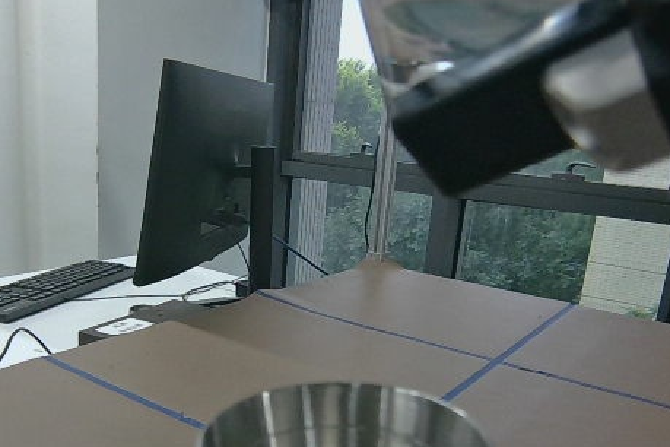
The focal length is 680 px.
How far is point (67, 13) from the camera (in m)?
2.271
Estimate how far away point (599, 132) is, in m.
0.097
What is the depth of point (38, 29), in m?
2.349
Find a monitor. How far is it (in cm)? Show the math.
Pixel: (213, 114)
Opposite edges: (198, 262), (224, 73)
Size in pixels = sqrt((224 - 198)**2 + (262 - 73)**2) = 191 px
Actual size ~ 30.8 cm
Distance = focal length * actual size / size in pixels = 680 * 30.8 / 191 = 109.7 cm
